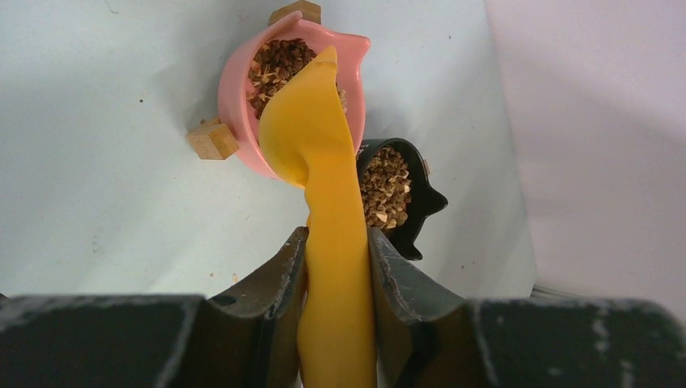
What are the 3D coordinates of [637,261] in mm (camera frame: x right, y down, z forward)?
(660, 152, 778)

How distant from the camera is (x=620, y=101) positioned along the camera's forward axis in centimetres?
58.7

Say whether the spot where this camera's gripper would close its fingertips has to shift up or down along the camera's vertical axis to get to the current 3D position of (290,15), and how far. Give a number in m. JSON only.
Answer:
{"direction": "up", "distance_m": 0.139}

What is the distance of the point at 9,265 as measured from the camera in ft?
0.64

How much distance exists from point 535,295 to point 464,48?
0.79 meters

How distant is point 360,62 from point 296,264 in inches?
9.25

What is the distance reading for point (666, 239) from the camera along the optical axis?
0.70 m

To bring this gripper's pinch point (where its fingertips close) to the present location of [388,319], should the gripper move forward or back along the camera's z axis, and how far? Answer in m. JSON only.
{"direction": "back", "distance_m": 0.071}

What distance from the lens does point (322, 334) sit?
0.11 metres

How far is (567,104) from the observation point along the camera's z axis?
2.101 ft

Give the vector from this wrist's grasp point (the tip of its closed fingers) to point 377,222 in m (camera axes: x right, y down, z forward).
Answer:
(0.034, 0.010, 0.211)

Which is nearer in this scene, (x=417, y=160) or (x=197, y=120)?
(x=197, y=120)

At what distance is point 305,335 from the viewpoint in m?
0.11

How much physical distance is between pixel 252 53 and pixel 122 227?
5.77 inches

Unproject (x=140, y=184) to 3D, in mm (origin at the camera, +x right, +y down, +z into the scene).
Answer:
(-142, -7, 239)

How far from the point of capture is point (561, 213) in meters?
0.81

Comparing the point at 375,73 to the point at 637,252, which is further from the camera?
the point at 637,252

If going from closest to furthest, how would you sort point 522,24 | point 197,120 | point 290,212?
point 197,120 → point 290,212 → point 522,24

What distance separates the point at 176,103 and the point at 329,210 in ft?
0.59

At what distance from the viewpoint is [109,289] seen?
0.23 m

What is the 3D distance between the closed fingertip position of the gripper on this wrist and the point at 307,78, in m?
0.08

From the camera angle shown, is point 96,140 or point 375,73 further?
point 375,73

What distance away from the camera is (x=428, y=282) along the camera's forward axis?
90 mm

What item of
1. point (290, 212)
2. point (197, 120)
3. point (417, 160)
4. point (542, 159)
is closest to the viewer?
point (197, 120)

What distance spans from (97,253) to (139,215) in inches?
1.34

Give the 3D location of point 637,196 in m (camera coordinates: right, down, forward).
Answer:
(0.576, 0.005, 0.680)

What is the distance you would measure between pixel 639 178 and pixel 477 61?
389mm
